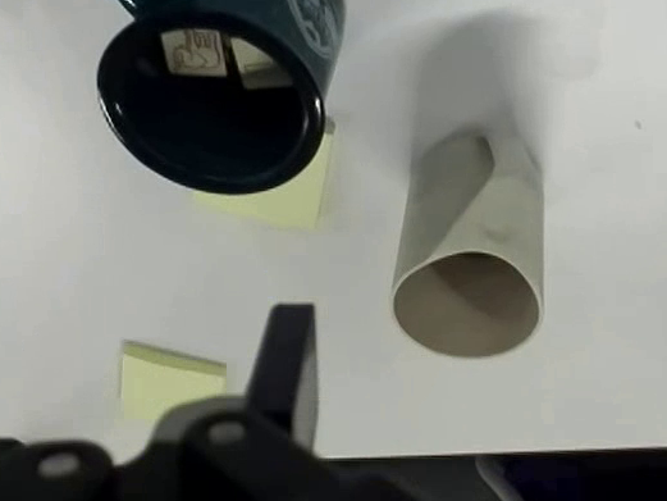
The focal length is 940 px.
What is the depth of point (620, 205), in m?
0.557
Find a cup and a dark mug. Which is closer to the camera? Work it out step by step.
Cup: pixel (467, 291), depth ~ 52.9 cm
Dark mug: pixel (216, 67), depth ~ 46.3 cm
Compare the depths: 46.3 < 52.9
Closer: dark mug
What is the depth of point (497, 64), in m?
0.499
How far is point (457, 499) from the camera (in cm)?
125.8
